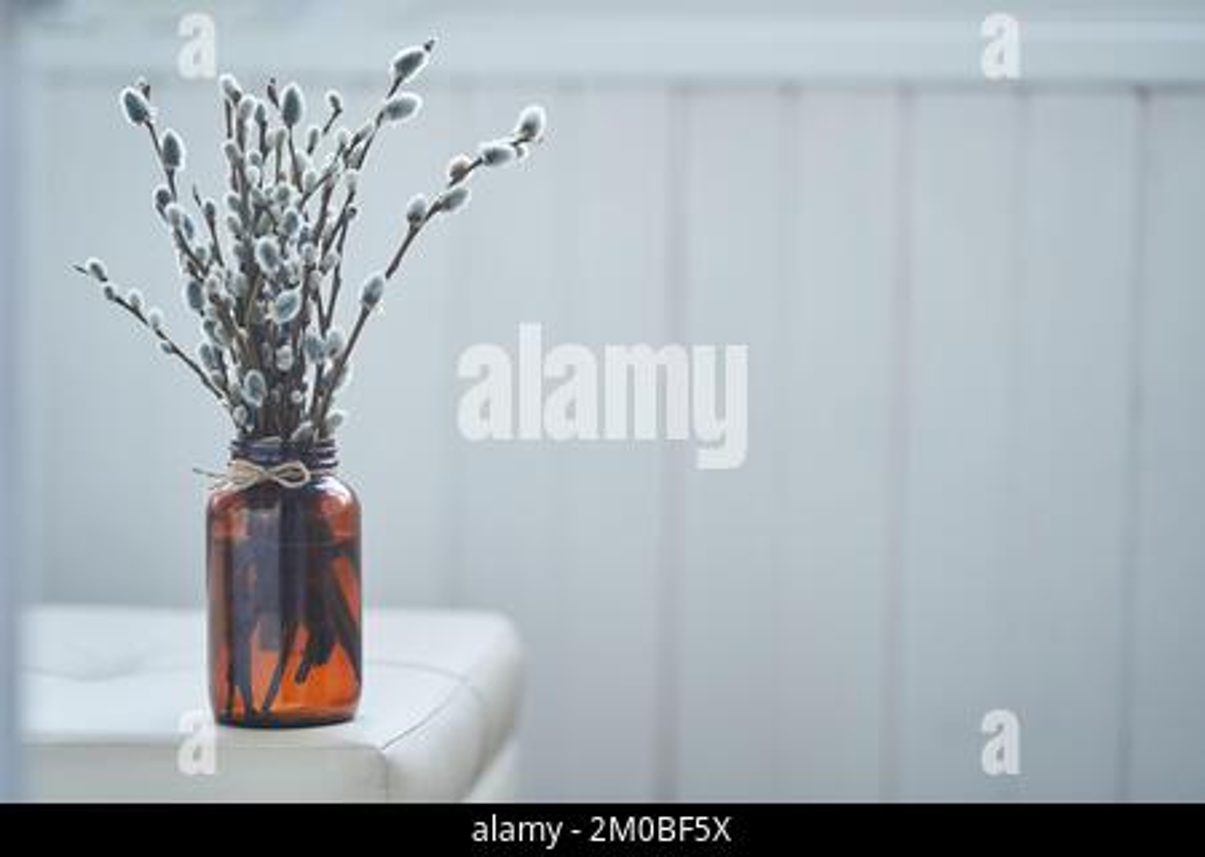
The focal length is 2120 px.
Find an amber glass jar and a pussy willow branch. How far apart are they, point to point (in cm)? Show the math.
Amber glass jar: at (285, 593), depth ≈ 117.4 cm
Pussy willow branch: at (164, 341), depth ≈ 118.1 cm
Difference across the image ≈ 15.6 cm
Depth difference = 118.1 − 117.4 = 0.7 cm
Total distance = √(difference across the image² + depth difference²) = √(15.6² + 0.7²) = 15.6 cm
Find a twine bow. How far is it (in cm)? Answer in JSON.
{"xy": [261, 475], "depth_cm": 117.7}
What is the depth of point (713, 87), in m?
1.711
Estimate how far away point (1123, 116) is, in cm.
168.6
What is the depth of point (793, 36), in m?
1.675
